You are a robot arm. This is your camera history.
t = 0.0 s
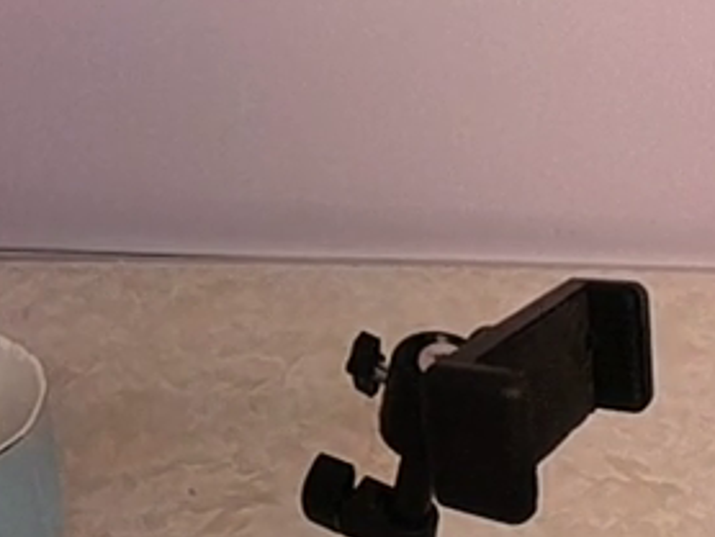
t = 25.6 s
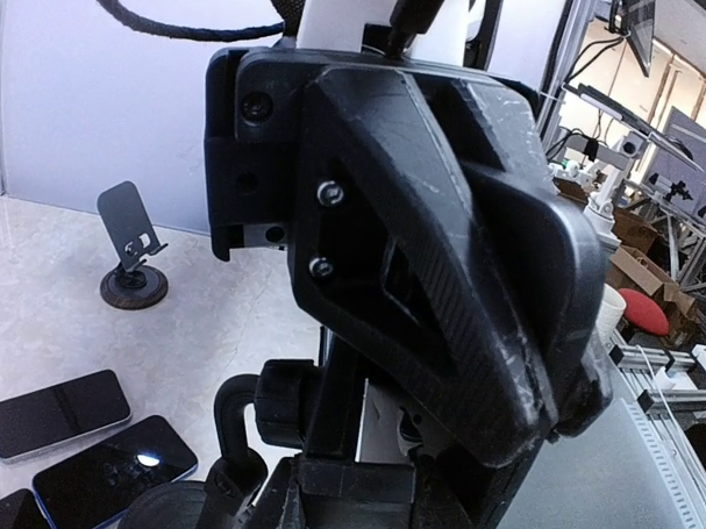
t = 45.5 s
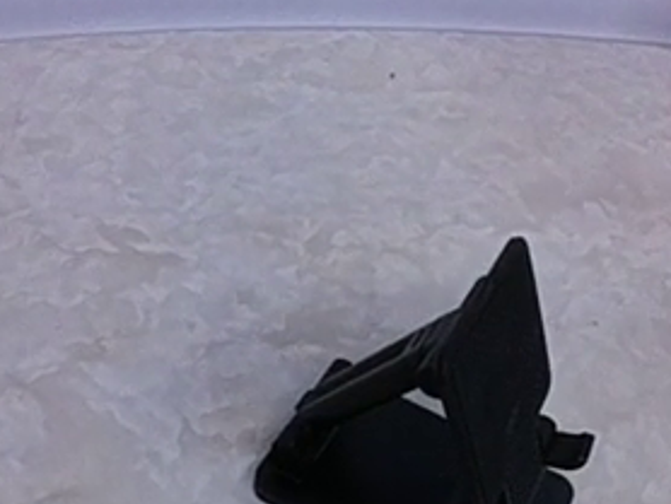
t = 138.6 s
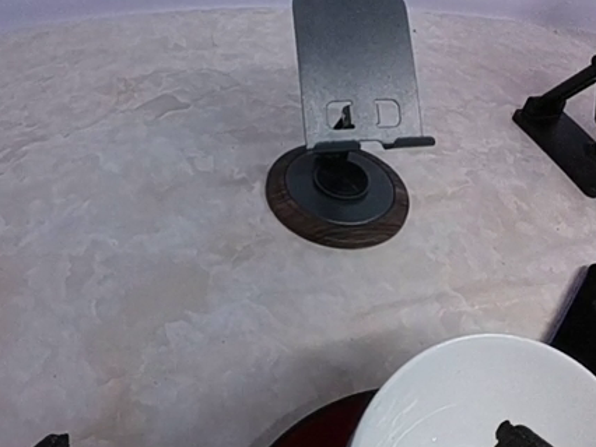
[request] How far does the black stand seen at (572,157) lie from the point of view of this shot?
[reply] 0.387 m
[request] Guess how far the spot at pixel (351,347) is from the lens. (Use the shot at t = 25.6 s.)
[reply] 0.102 m
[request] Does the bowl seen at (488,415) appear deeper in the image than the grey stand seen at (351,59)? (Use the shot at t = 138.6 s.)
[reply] no
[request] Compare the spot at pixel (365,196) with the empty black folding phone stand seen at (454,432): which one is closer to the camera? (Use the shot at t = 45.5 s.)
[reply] the empty black folding phone stand seen at (454,432)
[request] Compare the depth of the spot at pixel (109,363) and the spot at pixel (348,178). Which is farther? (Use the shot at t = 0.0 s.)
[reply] the spot at pixel (348,178)
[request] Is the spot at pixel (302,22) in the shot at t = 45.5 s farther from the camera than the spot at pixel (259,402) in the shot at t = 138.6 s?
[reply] yes
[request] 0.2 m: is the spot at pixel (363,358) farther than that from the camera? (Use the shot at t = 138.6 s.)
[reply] yes
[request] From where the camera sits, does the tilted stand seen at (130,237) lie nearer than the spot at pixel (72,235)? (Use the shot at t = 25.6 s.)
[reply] yes
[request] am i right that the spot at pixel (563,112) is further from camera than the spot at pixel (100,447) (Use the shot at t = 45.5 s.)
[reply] yes
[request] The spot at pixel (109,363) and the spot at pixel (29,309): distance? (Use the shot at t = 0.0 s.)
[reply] 0.080 m
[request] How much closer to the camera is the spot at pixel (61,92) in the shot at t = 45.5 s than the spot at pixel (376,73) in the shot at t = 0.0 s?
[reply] 0.107 m
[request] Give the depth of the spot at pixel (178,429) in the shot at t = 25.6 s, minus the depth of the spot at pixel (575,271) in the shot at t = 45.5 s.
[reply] -0.093 m
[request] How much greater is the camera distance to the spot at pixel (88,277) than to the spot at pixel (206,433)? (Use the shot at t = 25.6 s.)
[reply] 0.132 m
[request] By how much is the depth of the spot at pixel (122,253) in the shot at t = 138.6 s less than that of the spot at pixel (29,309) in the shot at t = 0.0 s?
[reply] 0.302 m
